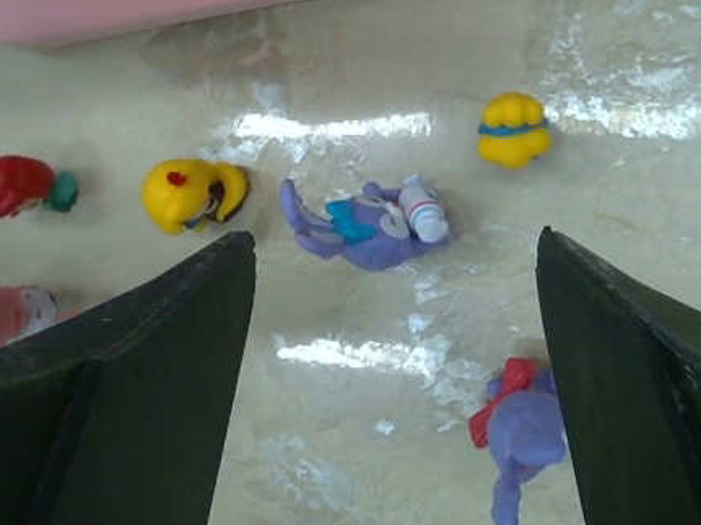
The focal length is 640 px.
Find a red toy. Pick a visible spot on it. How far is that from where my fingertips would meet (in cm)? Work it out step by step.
Where the fingertips would meet: pixel (392, 246), depth: about 14.9 cm
Red toy: pixel (15, 184), depth: about 34.4 cm
Forward = object depth - fingertip depth = 34.4 - 14.9 = 19.5 cm
Right of the fingertips: about -20.6 cm
Down from the fingertips: about -1.0 cm
Straight-line distance = sqrt(forward^2 + right^2 + down^2) = sqrt(19.5^2 + (-20.6)^2 + (-1.0)^2) = 28.4 cm
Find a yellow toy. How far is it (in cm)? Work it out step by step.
Pixel: (184, 192)
Edge pixels: (143, 203), (247, 183)
Size in pixels = sqrt((247 - 143)^2 + (203 - 183)^2) = 106 px
Actual size: about 5.3 cm
Depth = focal length * actual size / size in pixels = 640 * 5.3 / 106 = 32.0 cm
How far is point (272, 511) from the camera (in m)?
0.331
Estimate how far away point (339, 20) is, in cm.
33.4
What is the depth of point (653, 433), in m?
0.081
